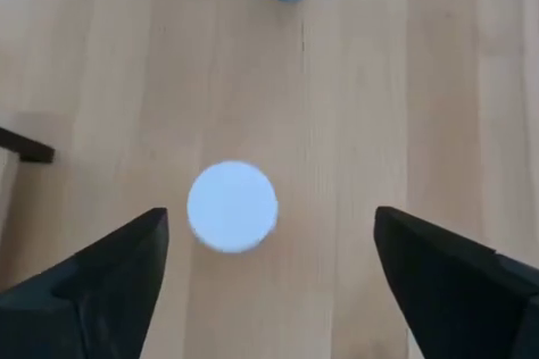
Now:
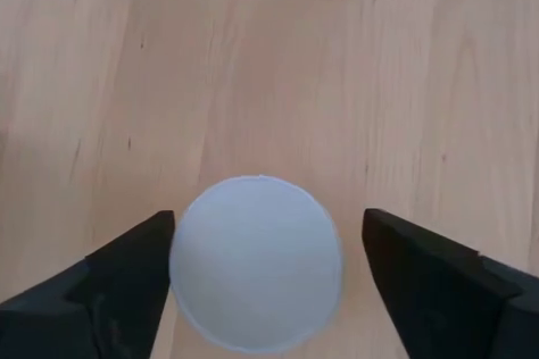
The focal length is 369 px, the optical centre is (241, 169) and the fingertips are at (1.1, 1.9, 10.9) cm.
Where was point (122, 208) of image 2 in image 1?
[151, 199]
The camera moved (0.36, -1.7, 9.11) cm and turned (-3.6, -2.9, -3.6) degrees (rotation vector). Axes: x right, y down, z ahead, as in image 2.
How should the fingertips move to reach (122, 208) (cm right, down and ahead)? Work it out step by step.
Match in image 1: (151, 199)
Lens distortion: small
Without the rotation = (151, 199) rotated by (3.6, 2.9, 3.6) degrees = (170, 171)
Shift in x = 170 - 122 = 48 px
Pixels from centre = 170 - 241 = -71 px
Depth = (focal length * move right - pixels from centre * move ahead) / shift = (369 * 0.36 - (-71) * 9.11) / 48 = (132.84 - (-646.81)) / 48 = 779.65 / 48 = 16.2 cm
Right of the camera = (x - centre x) * depth / focal length = (122 - 241) * 16.2 / 369 = -5.2 cm
Down from the camera = (y - centre y) * depth / focal length = (208 - 169) * 16.2 / 369 = 1.7 cm
Offset = (right, down, depth) - fingertips = (-5.2, 1.7, 16.2) - (1.1, 1.9, 10.9) = (-6.3, -0.2, 5.3) cm
Between the fingers? no
